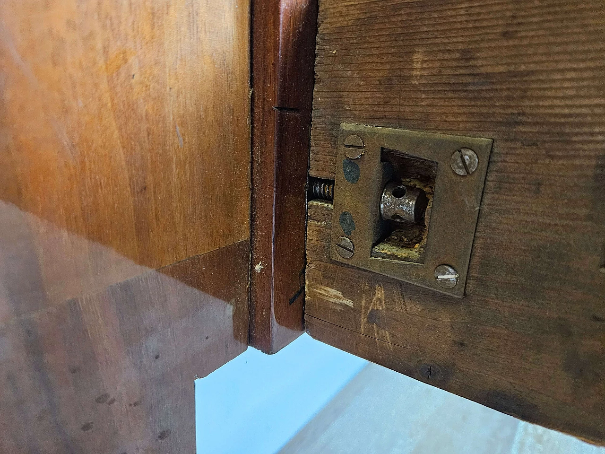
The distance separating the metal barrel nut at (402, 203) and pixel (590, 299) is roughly 0.06 m.
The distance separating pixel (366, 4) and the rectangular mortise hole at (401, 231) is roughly 0.07 m.
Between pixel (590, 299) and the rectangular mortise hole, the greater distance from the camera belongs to the rectangular mortise hole.
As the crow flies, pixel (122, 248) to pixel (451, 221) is 0.10 m.
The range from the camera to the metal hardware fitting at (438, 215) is 0.16 m.
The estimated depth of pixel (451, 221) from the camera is 0.15 m.
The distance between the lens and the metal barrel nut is 0.16 m.
